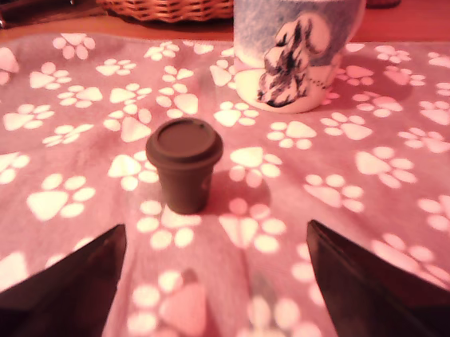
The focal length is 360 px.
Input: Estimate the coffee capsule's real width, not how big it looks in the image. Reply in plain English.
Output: About 31 mm.
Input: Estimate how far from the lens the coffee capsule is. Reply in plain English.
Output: That's 156 mm.
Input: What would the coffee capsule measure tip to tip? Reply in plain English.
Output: 46 mm or so.
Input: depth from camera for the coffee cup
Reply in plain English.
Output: The coffee cup sits about 219 mm away.
